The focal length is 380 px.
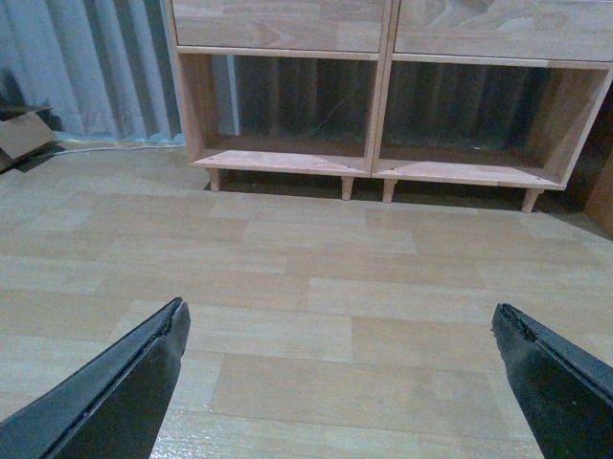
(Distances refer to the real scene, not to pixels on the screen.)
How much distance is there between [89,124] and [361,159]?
3.933 ft

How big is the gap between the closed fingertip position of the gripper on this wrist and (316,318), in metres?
0.74

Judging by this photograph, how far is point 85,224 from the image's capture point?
1.13 meters

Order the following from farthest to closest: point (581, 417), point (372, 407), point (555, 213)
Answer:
1. point (555, 213)
2. point (372, 407)
3. point (581, 417)

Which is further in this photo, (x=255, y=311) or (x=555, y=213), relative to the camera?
(x=555, y=213)

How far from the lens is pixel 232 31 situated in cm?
98.8

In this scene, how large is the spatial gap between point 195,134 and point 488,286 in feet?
3.27

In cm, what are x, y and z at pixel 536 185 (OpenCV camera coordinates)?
(72.7, -15.5, 119.6)

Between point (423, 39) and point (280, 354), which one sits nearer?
point (280, 354)

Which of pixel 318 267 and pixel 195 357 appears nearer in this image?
pixel 195 357

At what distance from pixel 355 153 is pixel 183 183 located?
24.73 inches

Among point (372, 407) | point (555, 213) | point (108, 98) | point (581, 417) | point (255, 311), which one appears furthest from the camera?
point (108, 98)

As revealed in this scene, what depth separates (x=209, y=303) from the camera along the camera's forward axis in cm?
85.7

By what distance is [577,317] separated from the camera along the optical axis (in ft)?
2.76

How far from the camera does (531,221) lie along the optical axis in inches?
46.21

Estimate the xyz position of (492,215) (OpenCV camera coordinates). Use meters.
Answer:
(0.588, -0.061, 1.200)

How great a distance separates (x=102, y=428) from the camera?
6.7 cm

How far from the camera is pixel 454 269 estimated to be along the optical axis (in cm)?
97.0

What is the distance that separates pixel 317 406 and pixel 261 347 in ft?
0.55

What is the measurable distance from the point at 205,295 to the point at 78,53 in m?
1.23

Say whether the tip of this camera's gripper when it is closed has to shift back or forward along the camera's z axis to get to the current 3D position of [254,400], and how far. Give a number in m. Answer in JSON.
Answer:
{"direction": "forward", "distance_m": 0.560}

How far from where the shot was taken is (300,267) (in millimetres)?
968

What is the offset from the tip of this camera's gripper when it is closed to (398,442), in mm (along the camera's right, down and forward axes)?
(138, 308, 501)

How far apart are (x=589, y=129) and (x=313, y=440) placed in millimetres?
1127

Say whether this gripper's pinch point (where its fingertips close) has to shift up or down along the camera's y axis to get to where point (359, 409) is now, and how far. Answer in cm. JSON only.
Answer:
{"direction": "down", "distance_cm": 27.7}

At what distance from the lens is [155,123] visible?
1648mm

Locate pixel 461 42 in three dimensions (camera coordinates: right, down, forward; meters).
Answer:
(0.391, -0.486, 0.957)
